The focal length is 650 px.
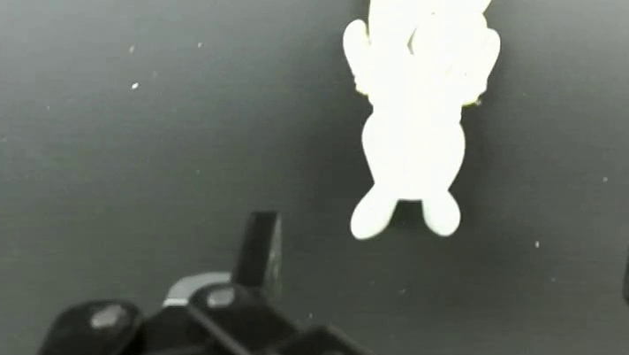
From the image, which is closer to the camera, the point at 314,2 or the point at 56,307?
the point at 314,2

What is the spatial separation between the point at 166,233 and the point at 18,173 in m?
0.06

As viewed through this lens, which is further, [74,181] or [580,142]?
[74,181]

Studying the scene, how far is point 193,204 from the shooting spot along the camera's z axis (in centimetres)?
24.7

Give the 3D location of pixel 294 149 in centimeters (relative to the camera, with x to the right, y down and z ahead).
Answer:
(-0.7, -1.0, 23.6)

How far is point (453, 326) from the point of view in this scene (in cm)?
25.5

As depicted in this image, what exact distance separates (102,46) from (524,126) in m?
0.15

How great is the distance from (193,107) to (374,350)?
119 millimetres

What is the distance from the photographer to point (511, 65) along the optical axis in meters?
0.22

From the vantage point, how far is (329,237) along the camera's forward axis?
0.25 m

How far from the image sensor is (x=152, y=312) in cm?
26.3

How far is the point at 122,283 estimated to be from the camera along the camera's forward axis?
260 mm

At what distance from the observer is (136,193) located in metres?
0.25

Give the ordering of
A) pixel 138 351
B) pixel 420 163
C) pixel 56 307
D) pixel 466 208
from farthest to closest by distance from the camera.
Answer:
pixel 56 307
pixel 466 208
pixel 420 163
pixel 138 351

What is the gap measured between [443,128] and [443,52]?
25 mm

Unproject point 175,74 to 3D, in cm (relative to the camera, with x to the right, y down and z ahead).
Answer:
(-4.9, -3.6, 23.0)

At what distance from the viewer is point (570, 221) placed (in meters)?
0.24

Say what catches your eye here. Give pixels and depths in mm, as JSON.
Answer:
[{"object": "whole toy", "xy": [417, 137], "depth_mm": 216}]
